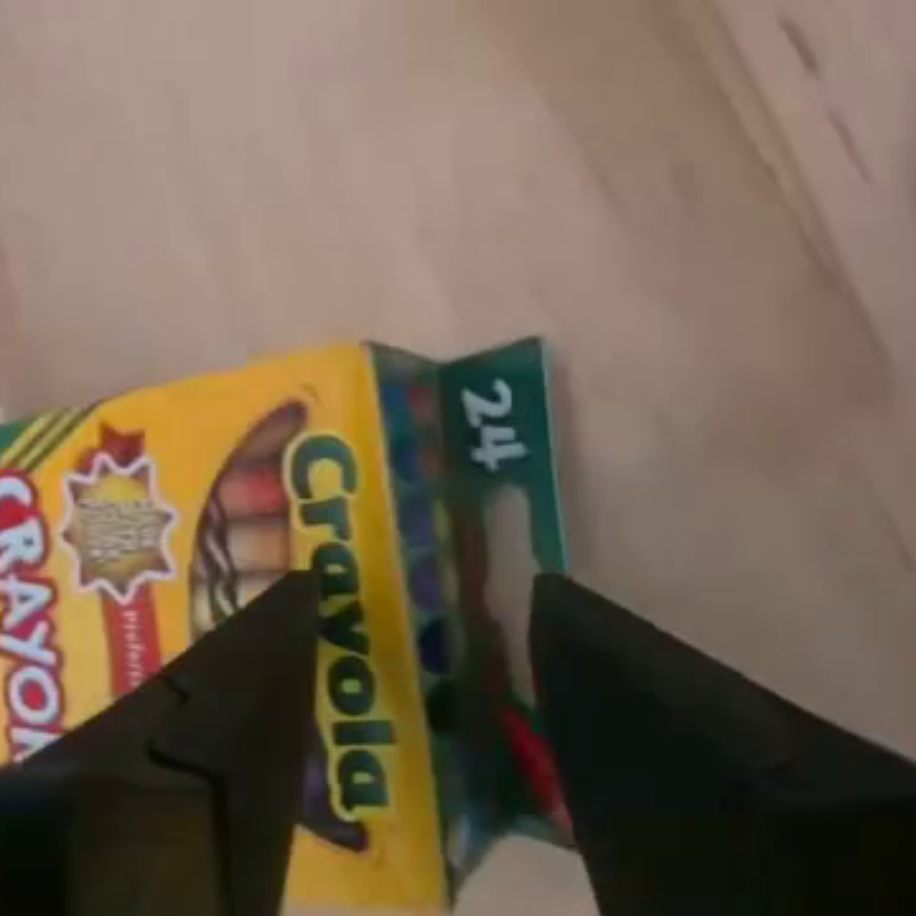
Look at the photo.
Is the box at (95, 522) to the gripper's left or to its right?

Relative to the gripper, the box at (95, 522) is on the left.

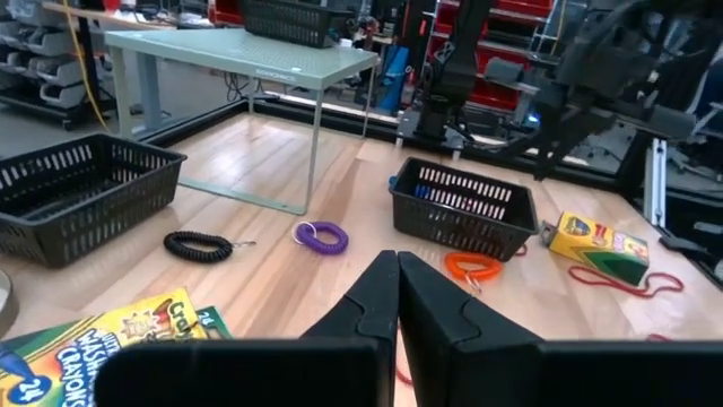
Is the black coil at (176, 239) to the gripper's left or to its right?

Relative to the gripper, the black coil at (176, 239) is on the left.

